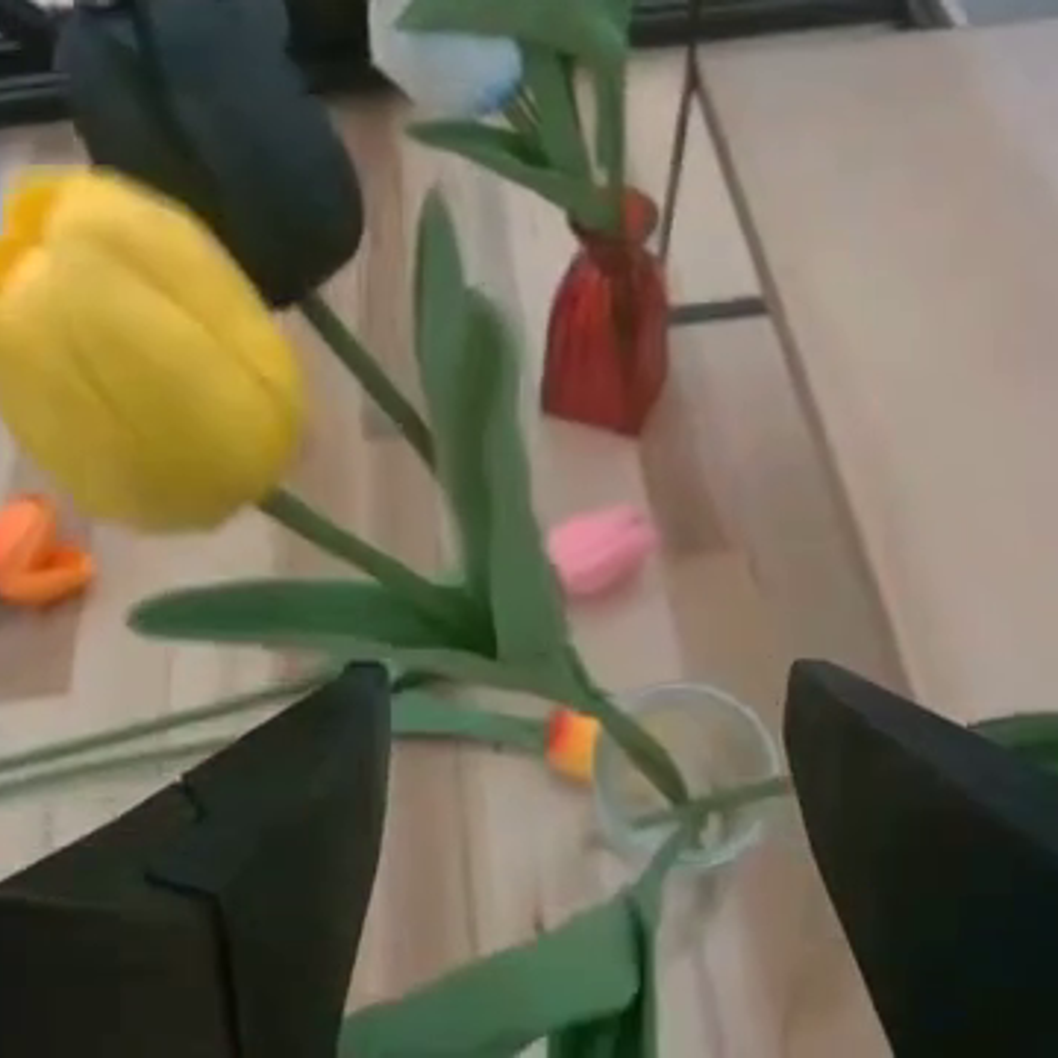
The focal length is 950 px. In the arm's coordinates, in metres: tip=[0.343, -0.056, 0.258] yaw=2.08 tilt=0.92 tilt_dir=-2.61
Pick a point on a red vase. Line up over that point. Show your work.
Red vase: pixel (603, 357)
Spot straight below the gripper: (555, 986)
Error right in the image ≈ 0.029 m
Error up in the image ≈ 0.255 m
Image right, in the arm's axes = (cos(yaw), sin(yaw)) = (cos(2.08), sin(2.08)) = (-0.487, 0.873)
Image up, in the arm's axes = (-sin(yaw), cos(yaw)) = (-0.873, -0.487)
Move = error right * image right + error up * image up = 0.029 * (-0.487, 0.873) + 0.255 * (-0.873, -0.487) = (-0.237, -0.099) m
Goal = tip + move = (0.343, -0.056) + (-0.237, -0.099) = (0.106, -0.155) m
Distance to move = sqrt((-0.237)^2 + (-0.099)^2) = 0.257 m
Lined up before the move (within 0.02 m)? 0.257 >= 0.02, so no
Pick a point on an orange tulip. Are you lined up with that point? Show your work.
Orange tulip: pixel (30, 568)
Spot straight below the gripper: (555, 986)
Error right in the image ≈ -0.227 m
Error up in the image ≈ 0.167 m
Image right, in the arm's axes = (cos(yaw), sin(yaw)) = (cos(2.08), sin(2.08)) = (-0.487, 0.873)
Image up, in the arm's axes = (-sin(yaw), cos(yaw)) = (-0.873, -0.487)
Move = error right * image right + error up * image up = -0.227 * (-0.487, 0.873) + 0.167 * (-0.873, -0.487) = (-0.035, -0.280) m
Goal = tip + move = (0.343, -0.056) + (-0.035, -0.280) = (0.308, -0.336) m
Distance to move = sqrt((-0.035)^2 + (-0.280)^2) = 0.282 m
Lined up (within 0.02 m)? 0.282 >= 0.02, so no
